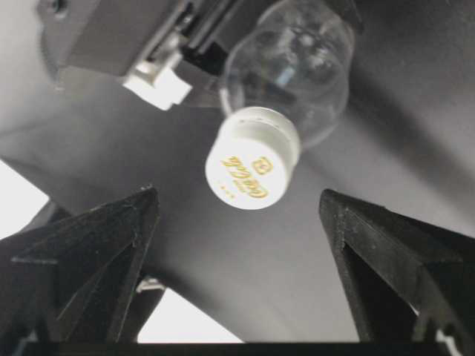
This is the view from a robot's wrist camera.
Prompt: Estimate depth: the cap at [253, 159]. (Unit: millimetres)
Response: 171 millimetres.

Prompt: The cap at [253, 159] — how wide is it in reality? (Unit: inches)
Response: 1.2 inches.

